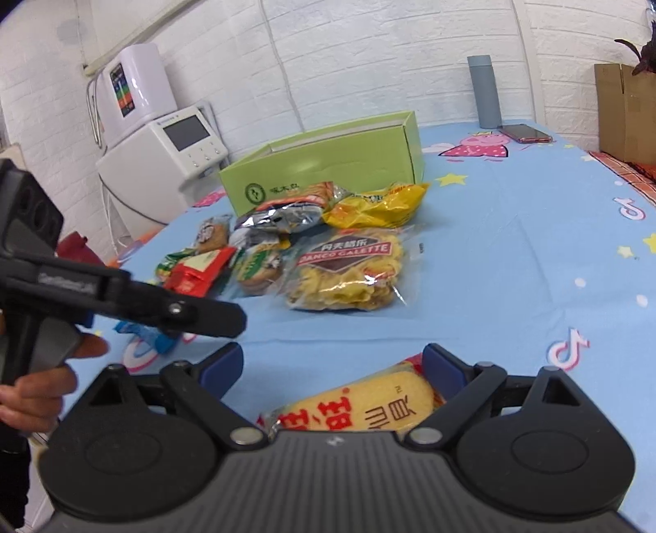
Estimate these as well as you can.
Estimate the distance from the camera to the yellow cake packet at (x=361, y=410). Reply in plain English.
The yellow cake packet at (x=361, y=410) sits 14.0 cm from the camera.
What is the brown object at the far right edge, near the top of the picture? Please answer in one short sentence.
It is a cardboard box.
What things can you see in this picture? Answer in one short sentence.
There are several snack packets, a green box, a flask, a phone, a cardboard box, white devices, a hand and black grippers around a blue-covered table.
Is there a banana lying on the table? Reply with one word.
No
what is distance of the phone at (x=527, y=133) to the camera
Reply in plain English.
The camera sees the phone at (x=527, y=133) at a depth of 49.0 cm.
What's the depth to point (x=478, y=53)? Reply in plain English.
The camera is separated from point (x=478, y=53) by 57.6 cm.
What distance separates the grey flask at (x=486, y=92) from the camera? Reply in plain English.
From the lens, the grey flask at (x=486, y=92) is about 56.6 cm away.
